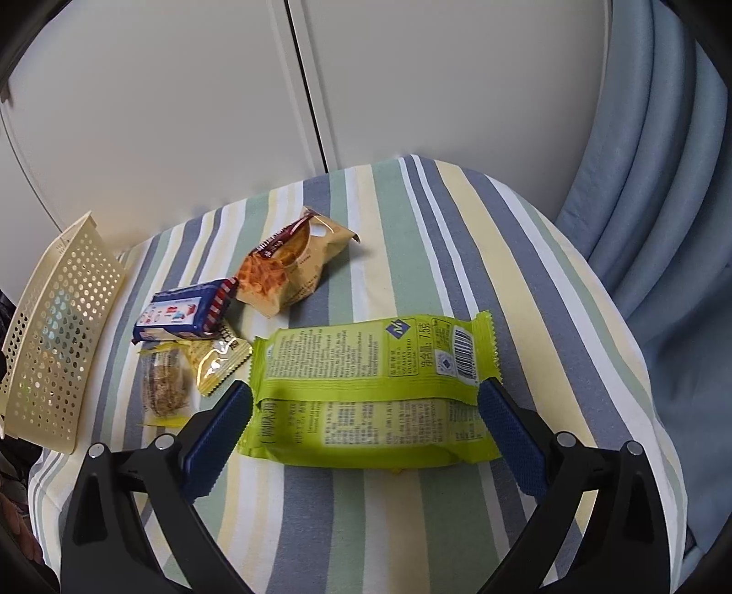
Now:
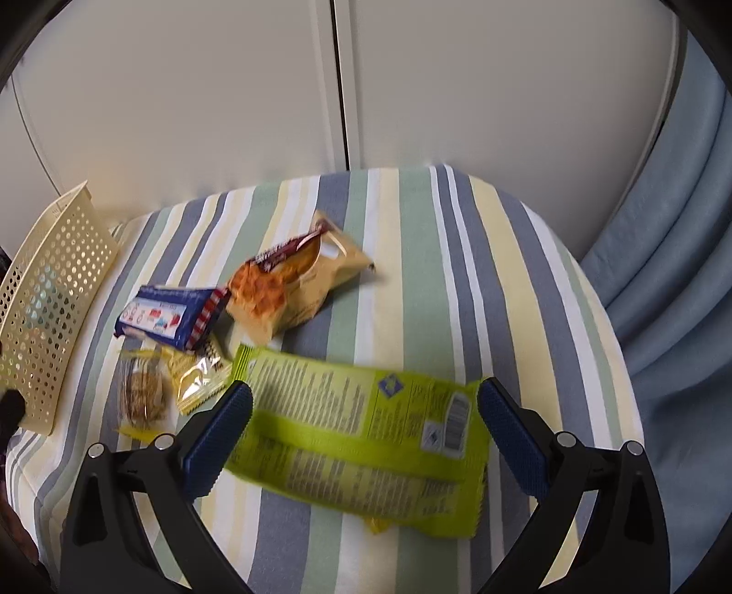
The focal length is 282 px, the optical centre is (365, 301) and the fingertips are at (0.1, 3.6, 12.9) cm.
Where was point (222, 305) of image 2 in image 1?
[232, 293]
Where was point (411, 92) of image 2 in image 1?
[371, 96]
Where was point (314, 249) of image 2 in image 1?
[305, 233]
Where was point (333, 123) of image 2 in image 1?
[308, 134]
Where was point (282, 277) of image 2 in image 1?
[281, 260]
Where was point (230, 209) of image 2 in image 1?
[227, 221]
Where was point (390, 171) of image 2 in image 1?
[364, 167]
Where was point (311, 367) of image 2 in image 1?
[325, 331]
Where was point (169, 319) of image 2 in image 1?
[186, 310]
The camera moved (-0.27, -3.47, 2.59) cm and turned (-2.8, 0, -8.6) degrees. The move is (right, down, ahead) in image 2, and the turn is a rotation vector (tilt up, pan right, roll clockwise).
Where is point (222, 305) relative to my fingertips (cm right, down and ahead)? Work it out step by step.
In image 1: (232, 293)
Lens distortion: small
Without the rotation = (232, 293) rotated by (2.8, 0, 8.6) degrees = (235, 259)
Disparity in y = 259 - 305 = -46 px
Pixels from centre = 259 - 301 = -42 px
Depth = (focal length * move down - pixels from centre * move ahead) / disparity = (282 * (-3.47) - (-42) * 2.59) / (-46) = (-978.54 - (-108.78)) / (-46) = -869.76 / (-46) = 18.9 cm
Right of the camera: about -10.6 cm
Down from the camera: about 0.3 cm
Offset = (right, down, depth) - fingertips = (-10.6, 0.3, 18.9) - (0.1, 3.6, 12.9) = (-10.7, -3.3, 6.0) cm
Between the fingers? no
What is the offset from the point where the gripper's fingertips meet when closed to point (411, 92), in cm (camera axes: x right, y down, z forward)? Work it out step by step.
In image 1: (371, 96)
Lens distortion: too large to triangulate
Depth by eye: about 20.9 cm
Right of the camera: about 4.3 cm
Down from the camera: about -19.7 cm
Offset = (right, down, depth) - fingertips = (4.3, -19.7, 20.9) - (0.1, 3.6, 12.9) = (4.2, -23.3, 8.0) cm
Between the fingers? no
